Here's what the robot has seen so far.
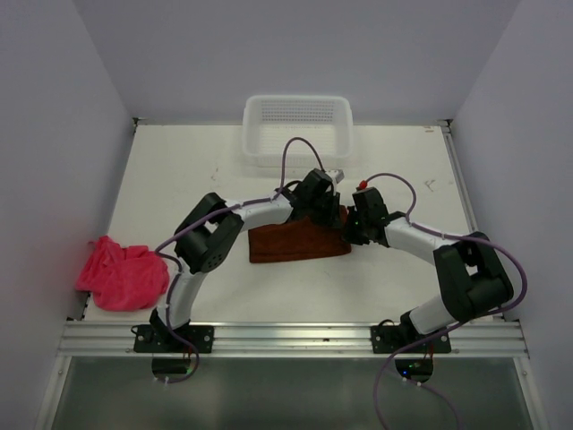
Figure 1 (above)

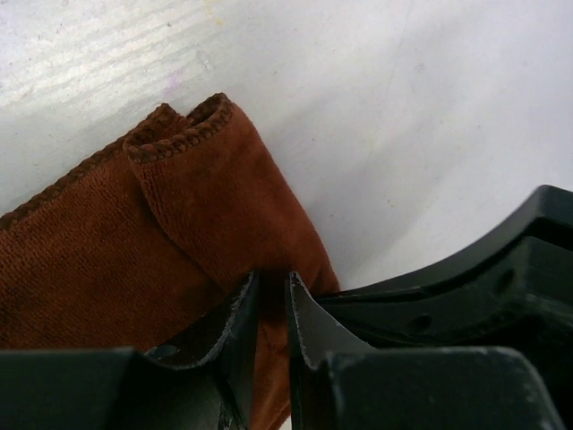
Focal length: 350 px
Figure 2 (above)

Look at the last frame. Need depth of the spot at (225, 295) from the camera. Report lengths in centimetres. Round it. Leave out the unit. 15
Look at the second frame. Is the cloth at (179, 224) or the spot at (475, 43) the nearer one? cloth at (179, 224)
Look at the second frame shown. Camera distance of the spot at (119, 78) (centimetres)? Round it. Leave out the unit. 13
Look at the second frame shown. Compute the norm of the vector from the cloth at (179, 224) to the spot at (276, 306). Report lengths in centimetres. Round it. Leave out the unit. 6
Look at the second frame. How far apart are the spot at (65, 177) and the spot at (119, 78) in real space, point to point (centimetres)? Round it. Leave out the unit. 4
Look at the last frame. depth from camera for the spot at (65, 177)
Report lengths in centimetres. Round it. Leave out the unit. 12
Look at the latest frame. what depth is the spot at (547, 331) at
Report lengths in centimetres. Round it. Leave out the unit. 7
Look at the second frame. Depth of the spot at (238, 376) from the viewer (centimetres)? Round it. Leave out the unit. 8
